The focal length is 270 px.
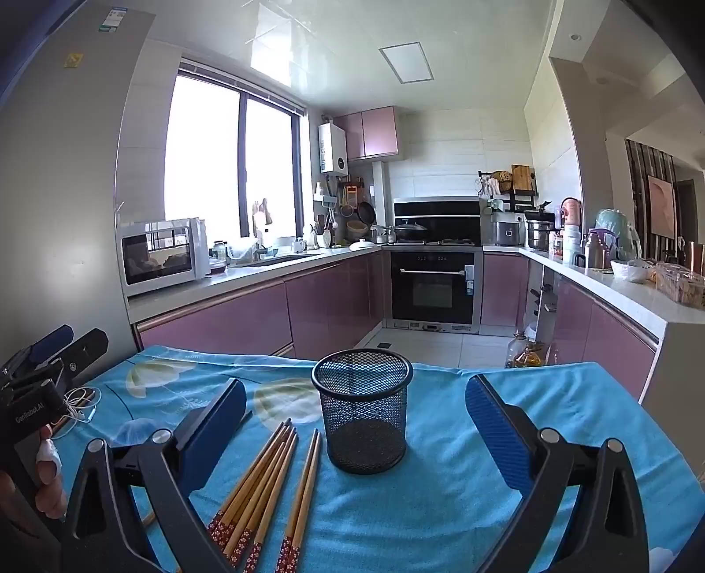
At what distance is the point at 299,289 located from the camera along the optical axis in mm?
1358

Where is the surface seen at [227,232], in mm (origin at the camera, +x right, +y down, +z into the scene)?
(-878, -500, 1686)

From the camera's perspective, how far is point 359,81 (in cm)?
175.5

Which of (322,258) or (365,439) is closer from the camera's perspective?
(365,439)

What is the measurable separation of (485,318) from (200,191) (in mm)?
2435

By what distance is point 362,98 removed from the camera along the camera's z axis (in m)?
2.097

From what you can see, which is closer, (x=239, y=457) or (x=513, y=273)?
(x=239, y=457)

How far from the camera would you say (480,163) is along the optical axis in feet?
7.594

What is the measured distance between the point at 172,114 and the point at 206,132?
318 mm

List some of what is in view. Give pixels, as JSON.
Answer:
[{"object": "blue flowered cloth", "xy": [550, 423]}, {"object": "black mesh cup", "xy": [363, 410]}]

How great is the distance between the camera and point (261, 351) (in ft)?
3.621

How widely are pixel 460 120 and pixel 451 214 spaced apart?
111.7cm

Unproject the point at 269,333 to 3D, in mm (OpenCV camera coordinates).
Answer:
(-373, 123, 1149)

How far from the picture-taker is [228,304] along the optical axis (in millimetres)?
927

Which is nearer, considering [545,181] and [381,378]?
[381,378]

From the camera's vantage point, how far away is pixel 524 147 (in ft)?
6.734

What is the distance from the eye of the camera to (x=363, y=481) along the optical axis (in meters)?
0.214

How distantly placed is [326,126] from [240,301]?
2.195m
